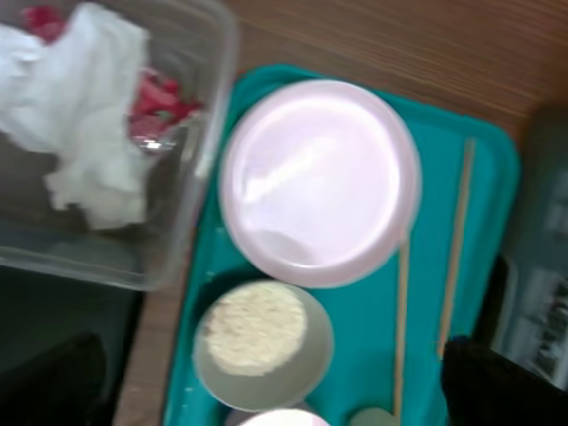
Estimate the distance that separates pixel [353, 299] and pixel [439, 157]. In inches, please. 6.6 in
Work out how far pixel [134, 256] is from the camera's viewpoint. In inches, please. 12.7 in
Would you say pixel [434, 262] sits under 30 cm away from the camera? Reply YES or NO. NO
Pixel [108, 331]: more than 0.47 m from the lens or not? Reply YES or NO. NO
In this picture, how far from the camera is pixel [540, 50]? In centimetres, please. 40.3 cm
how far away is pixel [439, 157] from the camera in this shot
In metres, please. 0.391 m
